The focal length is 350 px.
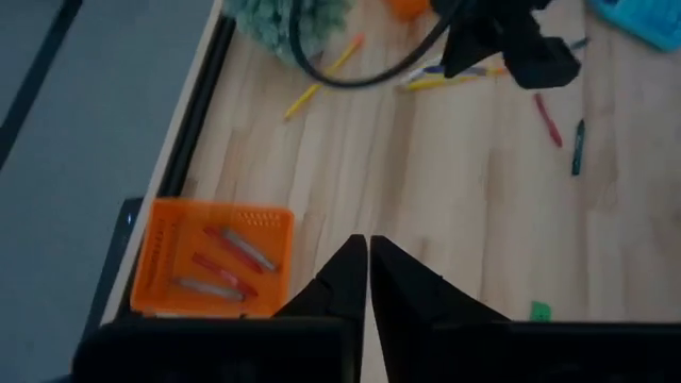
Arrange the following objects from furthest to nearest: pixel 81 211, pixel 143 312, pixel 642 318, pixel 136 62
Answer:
pixel 136 62, pixel 81 211, pixel 642 318, pixel 143 312

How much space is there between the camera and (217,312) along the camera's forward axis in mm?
352

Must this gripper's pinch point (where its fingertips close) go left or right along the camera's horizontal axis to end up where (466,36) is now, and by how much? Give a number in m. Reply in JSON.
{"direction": "right", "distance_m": 0.103}

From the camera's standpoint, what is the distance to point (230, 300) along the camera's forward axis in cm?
38.6

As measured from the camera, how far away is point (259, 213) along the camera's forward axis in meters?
0.381

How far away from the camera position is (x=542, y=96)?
0.503 meters

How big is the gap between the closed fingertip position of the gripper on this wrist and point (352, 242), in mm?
15

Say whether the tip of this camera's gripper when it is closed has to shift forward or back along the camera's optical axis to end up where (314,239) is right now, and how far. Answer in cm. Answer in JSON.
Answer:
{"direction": "forward", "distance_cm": 31.3}

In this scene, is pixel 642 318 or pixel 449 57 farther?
pixel 642 318

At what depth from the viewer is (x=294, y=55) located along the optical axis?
425 millimetres

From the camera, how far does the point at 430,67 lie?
50.0cm

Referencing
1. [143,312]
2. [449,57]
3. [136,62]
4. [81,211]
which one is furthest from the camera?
[136,62]

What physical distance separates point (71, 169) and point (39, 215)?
0.610 ft

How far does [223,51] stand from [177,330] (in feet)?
1.687

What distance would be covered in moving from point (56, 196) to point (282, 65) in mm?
1199

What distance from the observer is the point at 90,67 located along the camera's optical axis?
1363 millimetres

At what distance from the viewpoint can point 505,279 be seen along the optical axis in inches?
16.86

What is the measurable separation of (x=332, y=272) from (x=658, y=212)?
1.919 ft

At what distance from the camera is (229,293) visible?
15.41 inches

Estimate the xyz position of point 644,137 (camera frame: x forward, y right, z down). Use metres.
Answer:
(0.497, 0.440, -0.083)

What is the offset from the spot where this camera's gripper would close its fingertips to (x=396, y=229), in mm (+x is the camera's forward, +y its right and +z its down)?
(325, 57, 25)

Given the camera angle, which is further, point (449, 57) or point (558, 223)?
point (558, 223)

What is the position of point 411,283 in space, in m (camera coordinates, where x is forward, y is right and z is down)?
(0.073, 0.015, 0.019)

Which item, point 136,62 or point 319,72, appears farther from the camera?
point 136,62

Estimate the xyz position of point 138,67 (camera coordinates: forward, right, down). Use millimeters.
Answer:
(1377, -823, -513)

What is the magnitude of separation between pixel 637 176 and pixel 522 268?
0.228 m

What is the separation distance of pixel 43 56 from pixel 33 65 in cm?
4.9
